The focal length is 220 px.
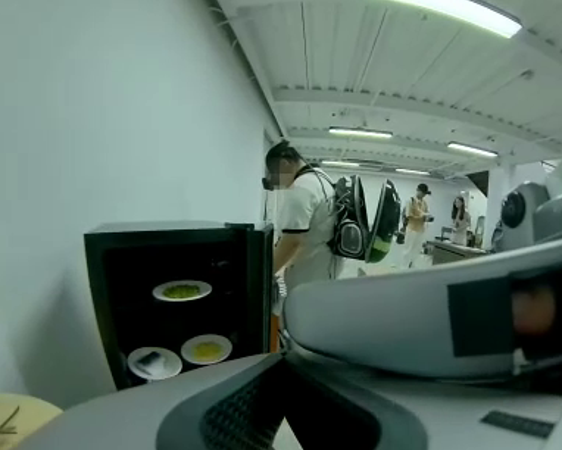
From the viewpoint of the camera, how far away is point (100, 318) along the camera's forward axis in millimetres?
372

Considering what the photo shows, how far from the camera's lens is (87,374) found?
608 mm

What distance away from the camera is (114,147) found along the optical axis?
81.4 centimetres

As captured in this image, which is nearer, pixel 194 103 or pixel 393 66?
pixel 194 103

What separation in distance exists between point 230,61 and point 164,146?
4.654ft

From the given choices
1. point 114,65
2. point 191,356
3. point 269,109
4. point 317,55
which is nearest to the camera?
point 191,356

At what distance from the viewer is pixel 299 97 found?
322.2 centimetres

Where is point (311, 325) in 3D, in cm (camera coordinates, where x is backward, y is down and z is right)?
(-6.5, 3.2, 1.0)

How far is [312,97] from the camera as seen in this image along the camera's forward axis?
3.20 meters

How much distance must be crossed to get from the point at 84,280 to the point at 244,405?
97.0cm

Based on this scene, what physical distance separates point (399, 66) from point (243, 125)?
2.06 meters

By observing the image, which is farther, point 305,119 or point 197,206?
point 305,119

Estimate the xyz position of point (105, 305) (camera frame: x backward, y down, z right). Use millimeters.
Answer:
(-379, 164, -374)

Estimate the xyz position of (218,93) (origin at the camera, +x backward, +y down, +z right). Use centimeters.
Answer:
(-177.9, -116.0, -53.9)

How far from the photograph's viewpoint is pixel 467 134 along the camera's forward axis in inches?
143.73

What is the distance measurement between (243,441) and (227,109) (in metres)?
2.34

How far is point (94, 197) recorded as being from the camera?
2.418 feet

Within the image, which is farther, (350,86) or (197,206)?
(350,86)

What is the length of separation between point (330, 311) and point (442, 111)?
434.7cm

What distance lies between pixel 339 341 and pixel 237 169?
2477 millimetres

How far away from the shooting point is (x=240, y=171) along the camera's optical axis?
2.52m

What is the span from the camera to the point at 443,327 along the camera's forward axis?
4.2 centimetres

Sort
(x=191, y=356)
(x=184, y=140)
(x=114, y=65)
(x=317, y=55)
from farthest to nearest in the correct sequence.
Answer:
(x=317, y=55)
(x=184, y=140)
(x=114, y=65)
(x=191, y=356)
